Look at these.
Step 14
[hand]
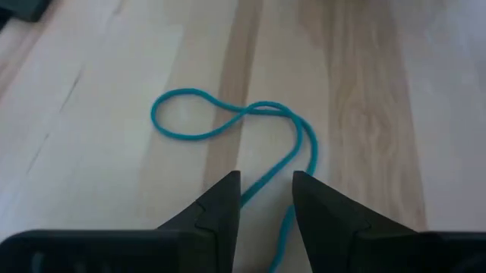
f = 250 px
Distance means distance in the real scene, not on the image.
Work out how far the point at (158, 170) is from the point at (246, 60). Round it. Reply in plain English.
Somewhere around 7 cm.
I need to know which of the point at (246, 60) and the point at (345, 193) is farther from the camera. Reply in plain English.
The point at (246, 60) is farther.
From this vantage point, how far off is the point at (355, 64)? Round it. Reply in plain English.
It's 14 cm away.
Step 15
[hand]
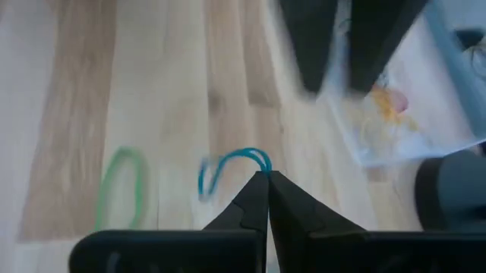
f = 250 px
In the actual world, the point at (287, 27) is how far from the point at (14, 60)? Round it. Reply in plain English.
approx 23 cm
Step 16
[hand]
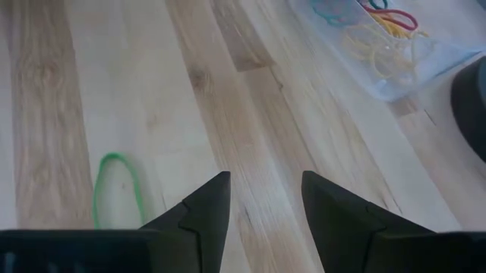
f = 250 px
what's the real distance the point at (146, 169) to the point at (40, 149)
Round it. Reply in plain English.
roughly 8 cm
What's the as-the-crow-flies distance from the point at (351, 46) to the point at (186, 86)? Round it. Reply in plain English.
About 17 cm.
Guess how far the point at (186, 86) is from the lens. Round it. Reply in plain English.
I'd say 21 cm.
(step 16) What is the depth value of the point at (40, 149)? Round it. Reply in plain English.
Around 18 cm.
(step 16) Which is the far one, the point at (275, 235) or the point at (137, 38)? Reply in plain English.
Probably the point at (137, 38).
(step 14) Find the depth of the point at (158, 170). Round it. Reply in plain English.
About 11 cm.
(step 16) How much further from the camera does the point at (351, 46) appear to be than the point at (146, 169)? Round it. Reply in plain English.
Close to 7 cm.
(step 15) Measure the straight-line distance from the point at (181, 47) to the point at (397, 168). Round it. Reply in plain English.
Estimated: 28 cm.
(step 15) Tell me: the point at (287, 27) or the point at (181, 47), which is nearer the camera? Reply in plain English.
The point at (287, 27), by the look of it.
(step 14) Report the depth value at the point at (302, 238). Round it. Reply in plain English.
Depth: 10 cm.
